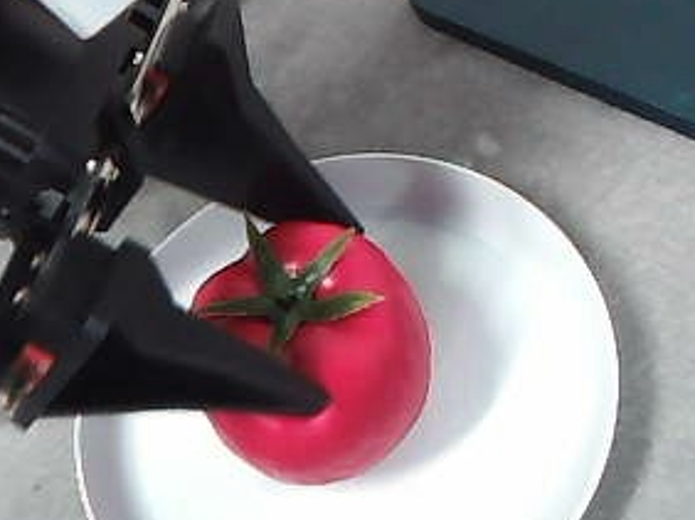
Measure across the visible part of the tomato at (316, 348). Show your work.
True span ≈ 8.2 cm
Opposite edges: (296, 223), (337, 478)
Apparent span = √((337 - 296)² + (478 - 223)²) = 258 px
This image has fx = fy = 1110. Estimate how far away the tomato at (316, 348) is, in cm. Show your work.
Distance from the camera = focal length · true span / apparent span = 1110 · 8.2 / 258 = 35.3 cm
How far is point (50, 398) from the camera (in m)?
0.272
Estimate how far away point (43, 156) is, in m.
0.262
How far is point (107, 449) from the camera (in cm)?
39.9
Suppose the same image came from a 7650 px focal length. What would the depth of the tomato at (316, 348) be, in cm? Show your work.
Distance from the camera = focal length · true span / apparent span = 7650 · 8.2 / 258 = 243.1 cm
